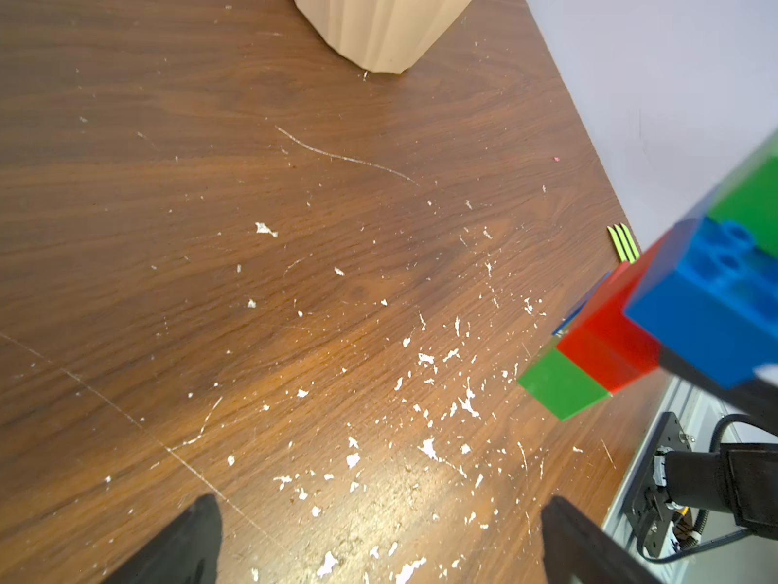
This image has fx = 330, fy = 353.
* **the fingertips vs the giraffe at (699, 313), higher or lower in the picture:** lower
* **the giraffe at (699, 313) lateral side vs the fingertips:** right
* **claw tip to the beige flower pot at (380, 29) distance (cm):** 33
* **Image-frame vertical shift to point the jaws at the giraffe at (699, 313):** up
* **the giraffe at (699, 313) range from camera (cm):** 8
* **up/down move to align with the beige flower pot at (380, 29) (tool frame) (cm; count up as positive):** 16
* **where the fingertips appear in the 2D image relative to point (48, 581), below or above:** above
